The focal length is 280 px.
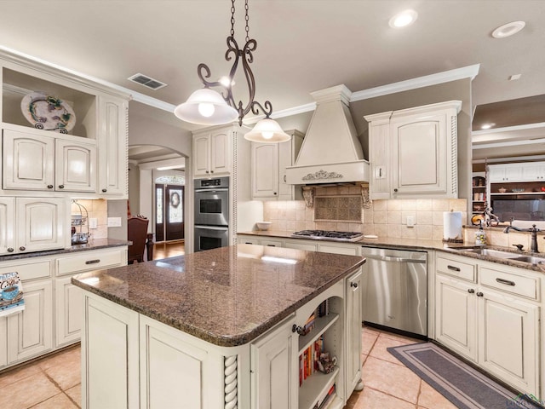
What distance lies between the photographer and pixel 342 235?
3.32 meters

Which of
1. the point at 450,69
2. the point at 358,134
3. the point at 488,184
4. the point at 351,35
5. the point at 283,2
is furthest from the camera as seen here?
the point at 488,184

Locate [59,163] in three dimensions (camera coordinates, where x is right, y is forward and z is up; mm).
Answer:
(-1935, 2514, 375)

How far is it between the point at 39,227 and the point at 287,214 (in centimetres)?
290

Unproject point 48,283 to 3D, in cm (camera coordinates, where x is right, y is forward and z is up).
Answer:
(-191, 236, -67)

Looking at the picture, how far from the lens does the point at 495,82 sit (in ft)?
10.5

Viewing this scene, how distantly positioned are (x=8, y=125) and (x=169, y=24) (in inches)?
60.0

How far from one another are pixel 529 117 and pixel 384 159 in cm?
336

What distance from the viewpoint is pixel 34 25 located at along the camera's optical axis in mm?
2213

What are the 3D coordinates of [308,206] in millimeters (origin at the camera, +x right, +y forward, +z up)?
(521, 3988, -31)

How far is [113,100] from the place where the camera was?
9.53ft

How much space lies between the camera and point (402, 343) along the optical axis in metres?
2.65

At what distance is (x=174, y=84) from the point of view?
3.30m

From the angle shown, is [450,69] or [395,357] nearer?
[395,357]

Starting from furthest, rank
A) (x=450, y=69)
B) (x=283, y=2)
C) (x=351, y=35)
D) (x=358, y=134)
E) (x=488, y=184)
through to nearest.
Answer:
(x=488, y=184), (x=358, y=134), (x=450, y=69), (x=351, y=35), (x=283, y=2)

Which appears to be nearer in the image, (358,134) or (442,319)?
(442,319)

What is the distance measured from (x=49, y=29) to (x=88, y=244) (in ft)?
6.19

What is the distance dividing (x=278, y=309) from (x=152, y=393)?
0.62 metres

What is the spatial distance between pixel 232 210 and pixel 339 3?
264 centimetres

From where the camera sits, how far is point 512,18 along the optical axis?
212 cm

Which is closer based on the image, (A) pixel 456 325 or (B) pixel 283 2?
(B) pixel 283 2

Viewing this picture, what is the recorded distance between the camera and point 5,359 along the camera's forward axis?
214 centimetres

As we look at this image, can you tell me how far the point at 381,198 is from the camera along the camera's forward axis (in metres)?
3.15
